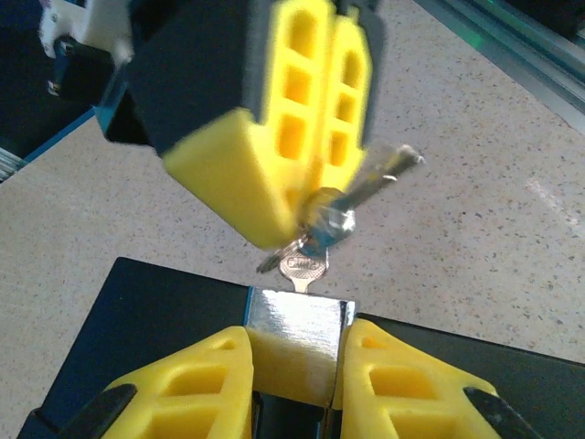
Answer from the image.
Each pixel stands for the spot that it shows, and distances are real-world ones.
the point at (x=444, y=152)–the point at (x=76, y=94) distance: 279 mm
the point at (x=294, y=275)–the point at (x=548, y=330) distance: 221 mm
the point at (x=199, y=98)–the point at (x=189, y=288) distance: 73 mm
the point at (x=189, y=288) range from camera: 129 mm
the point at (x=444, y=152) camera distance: 312 mm
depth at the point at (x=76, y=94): 143 mm
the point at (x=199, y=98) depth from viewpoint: 81 mm
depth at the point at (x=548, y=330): 230 mm
